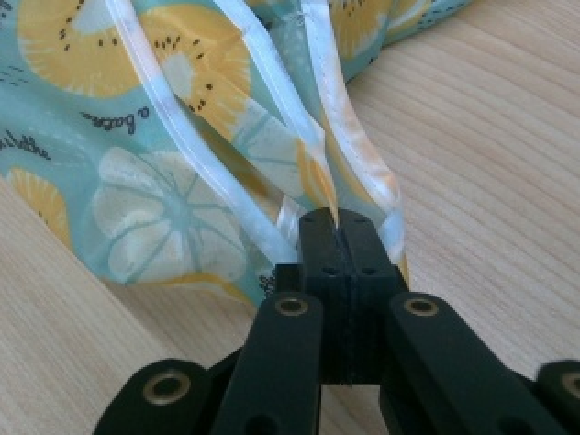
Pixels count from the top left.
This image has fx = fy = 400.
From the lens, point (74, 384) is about 11.3 cm away.
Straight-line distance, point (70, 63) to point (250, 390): 10.5 cm.
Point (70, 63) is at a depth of 11.2 cm.
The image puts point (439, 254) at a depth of 11.6 cm.
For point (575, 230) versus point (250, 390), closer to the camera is point (250, 390).
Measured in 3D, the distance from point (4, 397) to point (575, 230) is 17.1 cm.
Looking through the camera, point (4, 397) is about 11.3 cm away.
